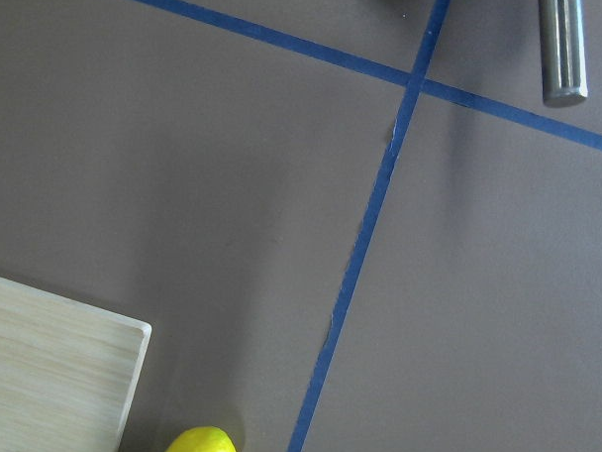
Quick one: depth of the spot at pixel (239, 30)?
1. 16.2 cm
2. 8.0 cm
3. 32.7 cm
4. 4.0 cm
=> 3
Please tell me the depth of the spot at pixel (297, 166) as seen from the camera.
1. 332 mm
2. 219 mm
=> 1
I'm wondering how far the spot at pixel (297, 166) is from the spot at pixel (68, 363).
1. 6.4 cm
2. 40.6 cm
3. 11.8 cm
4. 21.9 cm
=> 4
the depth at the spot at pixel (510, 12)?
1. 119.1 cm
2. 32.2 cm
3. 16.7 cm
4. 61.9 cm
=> 2
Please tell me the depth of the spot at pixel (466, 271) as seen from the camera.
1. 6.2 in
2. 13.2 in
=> 2
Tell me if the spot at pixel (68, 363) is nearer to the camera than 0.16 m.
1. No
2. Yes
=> 1
